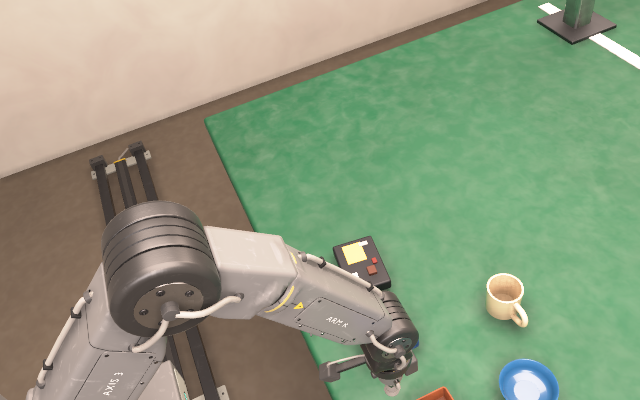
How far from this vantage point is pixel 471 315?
3.534 ft

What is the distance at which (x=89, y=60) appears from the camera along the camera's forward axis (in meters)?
2.642

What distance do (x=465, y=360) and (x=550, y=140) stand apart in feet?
2.101

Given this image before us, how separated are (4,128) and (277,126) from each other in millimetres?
1807

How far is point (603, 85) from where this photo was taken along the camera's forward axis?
4.867 ft

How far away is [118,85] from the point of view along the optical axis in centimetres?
277.8

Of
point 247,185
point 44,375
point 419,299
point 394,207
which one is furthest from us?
point 247,185

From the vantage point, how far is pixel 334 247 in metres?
1.203

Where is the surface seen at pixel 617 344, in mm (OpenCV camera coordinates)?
(533, 259, 997)

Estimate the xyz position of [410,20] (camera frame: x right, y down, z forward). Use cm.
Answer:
(52.5, -104.1, 322.8)

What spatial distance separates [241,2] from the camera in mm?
2755

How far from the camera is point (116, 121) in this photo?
2900 millimetres

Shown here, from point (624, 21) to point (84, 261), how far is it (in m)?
2.194

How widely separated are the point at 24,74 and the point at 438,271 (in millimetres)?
2257

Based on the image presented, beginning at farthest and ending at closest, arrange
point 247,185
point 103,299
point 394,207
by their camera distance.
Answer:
point 247,185, point 394,207, point 103,299

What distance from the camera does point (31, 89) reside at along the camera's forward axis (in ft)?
8.599

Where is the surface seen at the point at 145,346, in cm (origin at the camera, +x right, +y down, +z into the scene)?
(-16.3, 13.7, 52.1)

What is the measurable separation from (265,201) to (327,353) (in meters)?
0.444

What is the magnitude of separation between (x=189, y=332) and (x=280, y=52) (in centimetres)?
165.2

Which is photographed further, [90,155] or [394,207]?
[90,155]

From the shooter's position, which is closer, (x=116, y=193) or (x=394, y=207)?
(x=394, y=207)

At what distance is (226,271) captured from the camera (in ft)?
1.699

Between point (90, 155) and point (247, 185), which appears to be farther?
point (90, 155)
